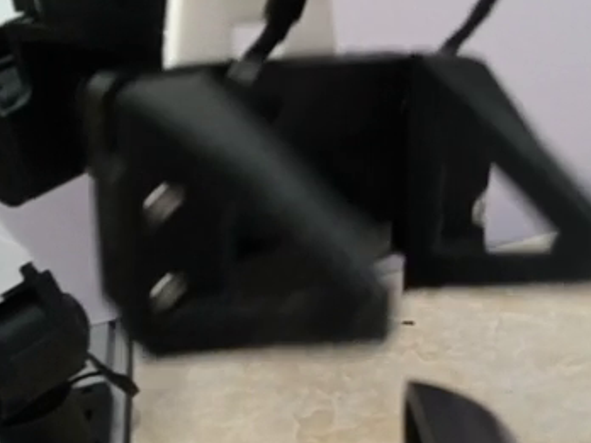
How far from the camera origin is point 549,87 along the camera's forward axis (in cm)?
76.9

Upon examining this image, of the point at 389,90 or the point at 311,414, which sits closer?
the point at 389,90

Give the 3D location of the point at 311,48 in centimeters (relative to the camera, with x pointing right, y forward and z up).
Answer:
(0.5, 24.2, 4.9)

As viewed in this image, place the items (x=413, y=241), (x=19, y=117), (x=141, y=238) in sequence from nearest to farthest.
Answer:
(x=141, y=238)
(x=413, y=241)
(x=19, y=117)

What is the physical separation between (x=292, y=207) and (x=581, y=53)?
667 millimetres

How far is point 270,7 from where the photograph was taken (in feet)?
0.746

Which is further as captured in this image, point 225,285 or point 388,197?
point 388,197

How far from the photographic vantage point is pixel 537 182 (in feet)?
0.643

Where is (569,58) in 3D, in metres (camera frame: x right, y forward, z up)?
(0.248, 0.762, 0.149)

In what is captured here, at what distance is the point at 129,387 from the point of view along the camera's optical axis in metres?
0.648

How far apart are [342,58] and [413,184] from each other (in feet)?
0.131

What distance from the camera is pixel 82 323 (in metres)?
0.546

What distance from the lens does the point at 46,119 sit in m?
0.317

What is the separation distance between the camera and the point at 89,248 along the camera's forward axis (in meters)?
0.764

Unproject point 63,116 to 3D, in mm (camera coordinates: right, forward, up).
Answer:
(-87, 321, 40)

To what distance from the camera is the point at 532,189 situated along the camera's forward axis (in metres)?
0.198

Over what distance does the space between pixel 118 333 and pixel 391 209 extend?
21.75 inches

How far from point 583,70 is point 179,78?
649 mm

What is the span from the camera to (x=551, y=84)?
0.768m

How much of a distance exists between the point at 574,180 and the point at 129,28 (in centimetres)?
15.1

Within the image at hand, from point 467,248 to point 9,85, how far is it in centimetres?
18.2

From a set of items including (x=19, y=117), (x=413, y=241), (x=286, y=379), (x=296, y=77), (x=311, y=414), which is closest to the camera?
(x=296, y=77)

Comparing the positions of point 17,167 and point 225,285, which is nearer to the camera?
point 225,285
